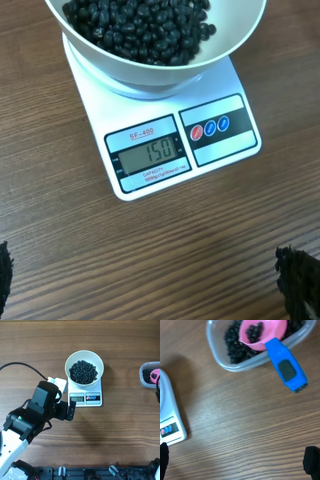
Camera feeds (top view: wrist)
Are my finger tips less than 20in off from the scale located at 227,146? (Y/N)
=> Y.
